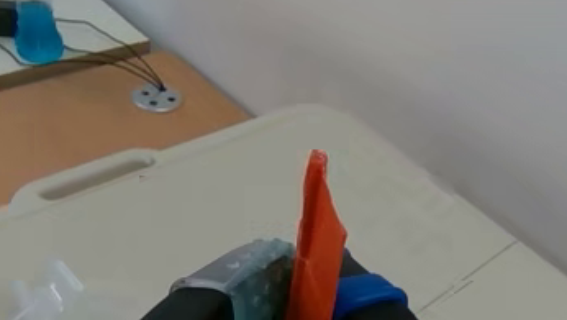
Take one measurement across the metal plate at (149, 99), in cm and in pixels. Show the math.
Physical size ~ 7.8 cm
Opposite edges: (132, 93), (179, 104)
Apparent size = sqrt((179 - 132)**2 + (104 - 93)**2) = 48 px
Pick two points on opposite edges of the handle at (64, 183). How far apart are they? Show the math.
Physical size ~ 13.4 cm
Opposite edges: (10, 203), (157, 152)
Apparent size = sqrt((157 - 10)**2 + (203 - 152)**2) = 156 px
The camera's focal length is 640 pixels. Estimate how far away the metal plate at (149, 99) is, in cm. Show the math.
Distance = focal length * physical size / apparent size = 640 * 7.8 / 48 = 104.0 cm
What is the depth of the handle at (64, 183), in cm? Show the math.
Distance = focal length * physical size / apparent size = 640 * 13.4 / 156 = 55.0 cm
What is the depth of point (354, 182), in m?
0.627
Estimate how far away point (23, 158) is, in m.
0.869
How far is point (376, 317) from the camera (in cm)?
10.0
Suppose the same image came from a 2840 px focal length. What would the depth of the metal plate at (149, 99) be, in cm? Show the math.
Distance = focal length * physical size / apparent size = 2840 * 7.8 / 48 = 461.5 cm
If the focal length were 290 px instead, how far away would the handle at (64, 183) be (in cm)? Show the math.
Distance = focal length * physical size / apparent size = 290 * 13.4 / 156 = 24.9 cm
